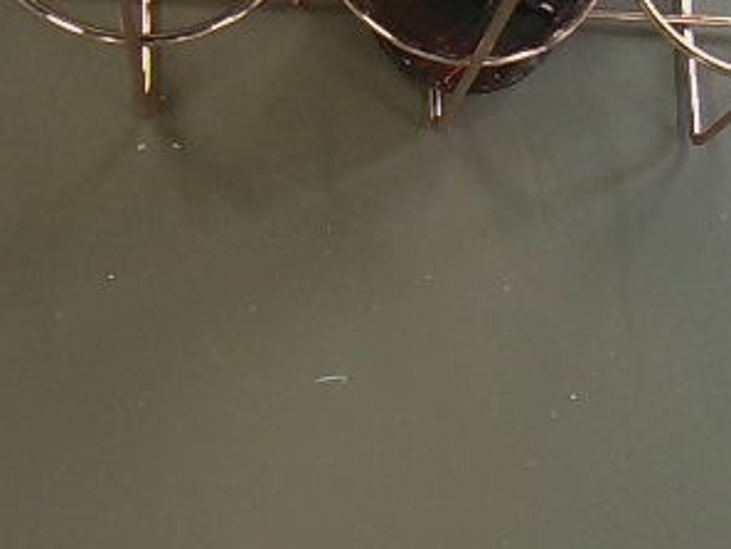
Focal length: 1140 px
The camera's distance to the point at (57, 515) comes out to 33.4 cm.
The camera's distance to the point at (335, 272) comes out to 36.0 cm.
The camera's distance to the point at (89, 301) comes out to 34.9 cm.
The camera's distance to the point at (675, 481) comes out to 35.8 cm.
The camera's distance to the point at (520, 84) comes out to 38.1 cm.
